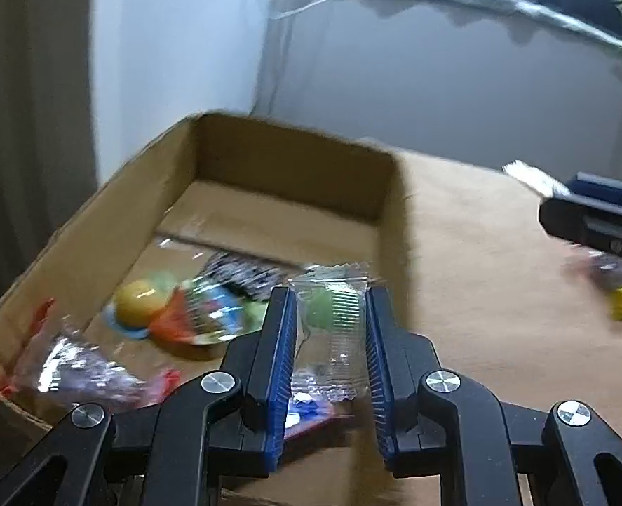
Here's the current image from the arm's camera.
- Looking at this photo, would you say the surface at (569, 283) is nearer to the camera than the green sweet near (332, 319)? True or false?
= false
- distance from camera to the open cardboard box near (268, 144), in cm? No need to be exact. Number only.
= 32
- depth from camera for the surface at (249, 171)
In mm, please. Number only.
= 331
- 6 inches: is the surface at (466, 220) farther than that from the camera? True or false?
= true
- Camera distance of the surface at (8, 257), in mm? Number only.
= 256
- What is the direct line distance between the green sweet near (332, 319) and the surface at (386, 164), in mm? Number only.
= 208
